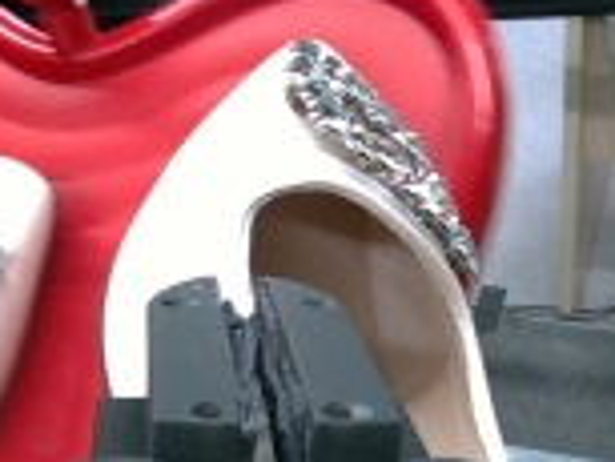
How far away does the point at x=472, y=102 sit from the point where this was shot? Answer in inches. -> Somewhere near 9.9 inches.
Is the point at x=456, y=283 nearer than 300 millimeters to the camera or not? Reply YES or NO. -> YES
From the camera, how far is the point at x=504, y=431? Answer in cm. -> About 150.7 centimeters from the camera.
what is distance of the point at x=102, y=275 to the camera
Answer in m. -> Close to 0.274 meters.
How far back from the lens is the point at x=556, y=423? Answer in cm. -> About 150.4 centimeters.
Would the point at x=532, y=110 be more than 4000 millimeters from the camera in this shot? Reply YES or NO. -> NO
